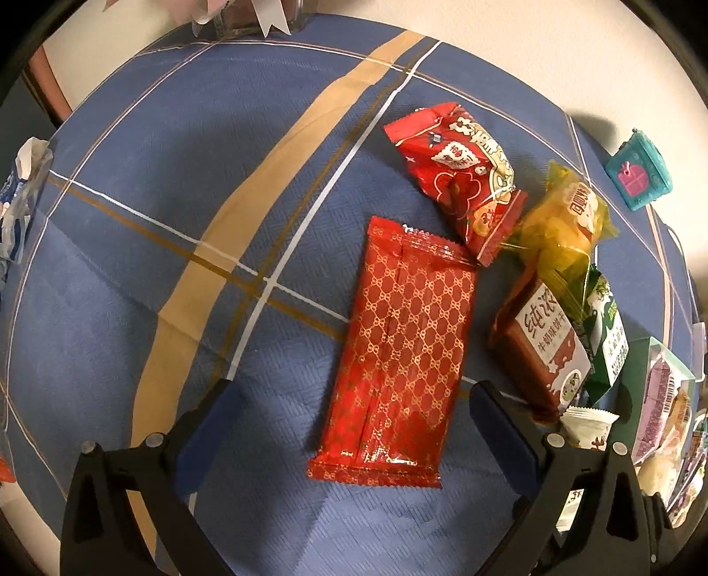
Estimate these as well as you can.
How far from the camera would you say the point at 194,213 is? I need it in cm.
12.1 cm
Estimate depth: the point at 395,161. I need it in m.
0.141 m
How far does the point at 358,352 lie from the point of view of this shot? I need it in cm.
10.9 cm
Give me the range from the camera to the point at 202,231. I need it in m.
0.119 m
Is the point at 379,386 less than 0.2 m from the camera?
Yes
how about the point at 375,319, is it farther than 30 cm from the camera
No
